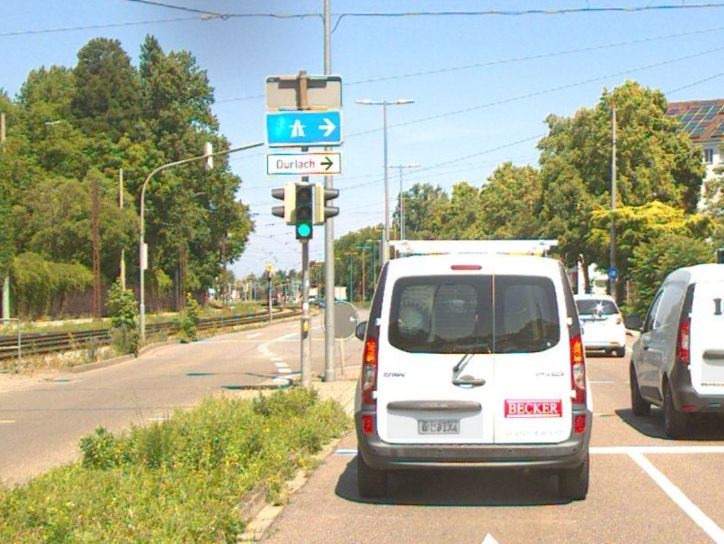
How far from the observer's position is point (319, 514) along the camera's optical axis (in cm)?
1010

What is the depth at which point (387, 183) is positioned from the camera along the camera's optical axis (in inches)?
2252

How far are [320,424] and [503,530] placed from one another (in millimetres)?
6156

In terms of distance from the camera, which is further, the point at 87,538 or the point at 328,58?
the point at 328,58

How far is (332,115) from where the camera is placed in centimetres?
2289

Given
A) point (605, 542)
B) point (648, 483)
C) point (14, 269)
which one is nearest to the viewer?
point (605, 542)

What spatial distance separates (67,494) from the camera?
9.43 metres

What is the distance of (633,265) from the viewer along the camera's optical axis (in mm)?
68369

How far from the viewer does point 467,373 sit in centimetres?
1016

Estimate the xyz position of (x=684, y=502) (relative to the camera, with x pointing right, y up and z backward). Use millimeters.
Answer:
(2367, -1610, -10498)

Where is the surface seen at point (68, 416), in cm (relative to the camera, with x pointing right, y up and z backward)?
(-384, -181, -1954)

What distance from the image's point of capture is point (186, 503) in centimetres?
905

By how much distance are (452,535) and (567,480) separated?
1776 millimetres

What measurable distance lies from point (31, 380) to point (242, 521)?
66.3ft

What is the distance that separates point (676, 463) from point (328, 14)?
1416 centimetres

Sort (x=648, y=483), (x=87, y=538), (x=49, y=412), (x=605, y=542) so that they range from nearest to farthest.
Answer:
(x=87, y=538)
(x=605, y=542)
(x=648, y=483)
(x=49, y=412)

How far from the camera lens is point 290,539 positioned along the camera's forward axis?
9.11 meters

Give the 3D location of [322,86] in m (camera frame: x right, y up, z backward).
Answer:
(-0.61, 2.78, -23.09)

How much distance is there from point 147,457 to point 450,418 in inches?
103

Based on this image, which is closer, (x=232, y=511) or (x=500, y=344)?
(x=232, y=511)

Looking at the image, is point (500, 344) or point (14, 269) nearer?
point (500, 344)

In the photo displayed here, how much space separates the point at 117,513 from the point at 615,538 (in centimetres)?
312

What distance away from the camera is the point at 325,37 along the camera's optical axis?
25209 millimetres
